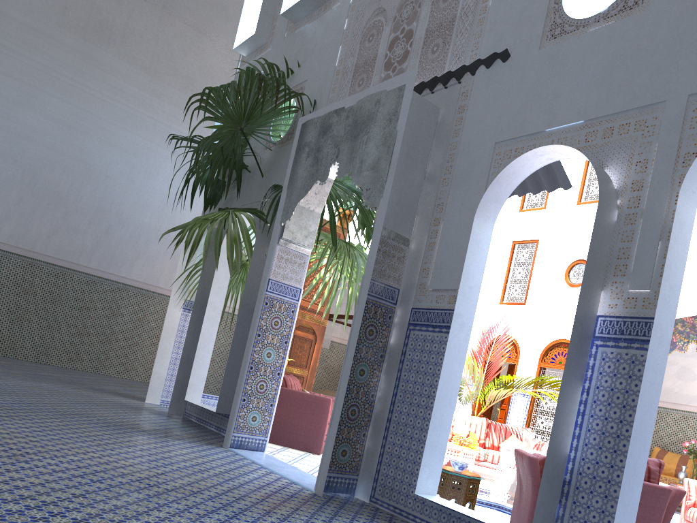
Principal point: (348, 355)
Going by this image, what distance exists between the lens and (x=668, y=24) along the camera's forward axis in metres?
2.44

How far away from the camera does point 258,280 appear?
4.77 metres

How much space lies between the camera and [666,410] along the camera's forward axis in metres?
8.88

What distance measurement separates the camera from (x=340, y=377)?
3.23m

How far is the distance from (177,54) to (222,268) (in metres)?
5.08

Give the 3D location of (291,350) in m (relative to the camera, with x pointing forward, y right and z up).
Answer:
(6.86, -0.65, 0.06)

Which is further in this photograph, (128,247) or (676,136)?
(128,247)

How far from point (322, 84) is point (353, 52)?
37 cm

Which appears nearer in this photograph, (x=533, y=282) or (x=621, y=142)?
(x=621, y=142)

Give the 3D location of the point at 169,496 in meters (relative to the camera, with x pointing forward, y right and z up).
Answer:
(2.44, -0.73, -0.58)

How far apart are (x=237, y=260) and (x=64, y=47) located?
5163mm

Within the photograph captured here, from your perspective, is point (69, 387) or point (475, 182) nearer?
point (475, 182)

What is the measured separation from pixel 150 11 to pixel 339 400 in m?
7.69

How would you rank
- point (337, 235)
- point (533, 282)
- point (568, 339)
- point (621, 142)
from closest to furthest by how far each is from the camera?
point (621, 142) → point (337, 235) → point (568, 339) → point (533, 282)

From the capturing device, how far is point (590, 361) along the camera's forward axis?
2.41 metres

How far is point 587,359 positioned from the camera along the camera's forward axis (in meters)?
2.42

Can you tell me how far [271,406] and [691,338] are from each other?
17.1ft

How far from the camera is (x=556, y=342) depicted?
7928 millimetres

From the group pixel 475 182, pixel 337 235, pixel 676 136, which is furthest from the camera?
pixel 337 235

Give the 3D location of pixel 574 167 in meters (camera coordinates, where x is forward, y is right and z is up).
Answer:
(8.27, 3.14, 2.62)

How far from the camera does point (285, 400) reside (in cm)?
547

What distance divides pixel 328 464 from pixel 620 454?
1.47 metres

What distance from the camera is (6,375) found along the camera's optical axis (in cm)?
555
